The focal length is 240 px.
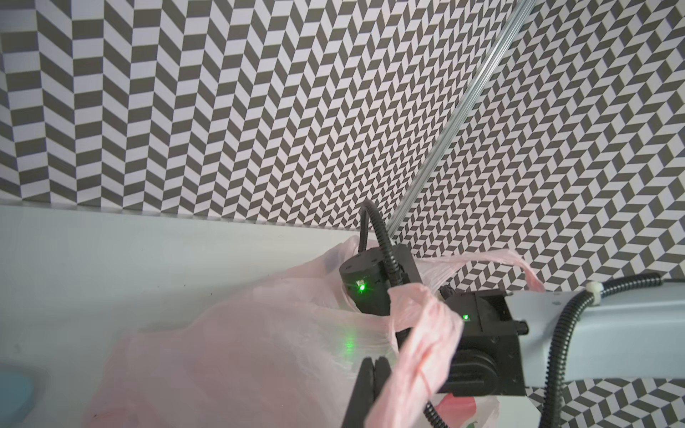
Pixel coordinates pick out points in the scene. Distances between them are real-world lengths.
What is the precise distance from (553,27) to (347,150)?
576mm

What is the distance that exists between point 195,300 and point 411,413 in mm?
362

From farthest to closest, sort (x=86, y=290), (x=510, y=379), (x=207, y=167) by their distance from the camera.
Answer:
(x=207, y=167) → (x=86, y=290) → (x=510, y=379)

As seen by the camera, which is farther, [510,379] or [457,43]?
[457,43]

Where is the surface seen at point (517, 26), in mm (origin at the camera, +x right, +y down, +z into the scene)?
(403, -499, 626)

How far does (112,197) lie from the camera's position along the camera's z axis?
38.9 centimetres

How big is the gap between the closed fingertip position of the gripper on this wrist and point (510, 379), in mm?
168

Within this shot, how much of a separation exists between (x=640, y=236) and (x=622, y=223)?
37mm

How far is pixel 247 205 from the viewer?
526mm

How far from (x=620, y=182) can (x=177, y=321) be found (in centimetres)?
85.0

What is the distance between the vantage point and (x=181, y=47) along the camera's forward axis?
0.335 m

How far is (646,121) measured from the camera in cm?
48.8

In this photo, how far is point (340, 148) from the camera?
1.886 ft

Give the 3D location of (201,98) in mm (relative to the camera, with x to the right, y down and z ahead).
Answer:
(-256, -193, 378)

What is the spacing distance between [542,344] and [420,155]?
643 mm

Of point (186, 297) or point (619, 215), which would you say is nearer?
point (186, 297)

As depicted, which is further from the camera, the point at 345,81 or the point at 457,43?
the point at 457,43

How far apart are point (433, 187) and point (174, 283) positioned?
706 mm

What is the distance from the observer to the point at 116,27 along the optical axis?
0.295 metres

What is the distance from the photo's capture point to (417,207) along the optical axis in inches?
32.71

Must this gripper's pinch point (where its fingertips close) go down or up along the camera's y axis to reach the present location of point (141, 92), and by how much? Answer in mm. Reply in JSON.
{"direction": "up", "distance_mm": 232}

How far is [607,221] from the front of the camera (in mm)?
528

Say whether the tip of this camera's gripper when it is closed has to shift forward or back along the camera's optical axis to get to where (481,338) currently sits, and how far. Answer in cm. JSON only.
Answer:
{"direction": "forward", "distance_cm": 9.9}

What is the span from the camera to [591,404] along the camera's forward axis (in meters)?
0.555

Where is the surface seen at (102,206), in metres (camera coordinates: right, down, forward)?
(-0.426, -0.035, 0.390)

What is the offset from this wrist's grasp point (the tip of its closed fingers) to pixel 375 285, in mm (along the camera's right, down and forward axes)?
(14, 0, 134)

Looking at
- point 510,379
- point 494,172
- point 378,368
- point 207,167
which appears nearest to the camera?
point 378,368
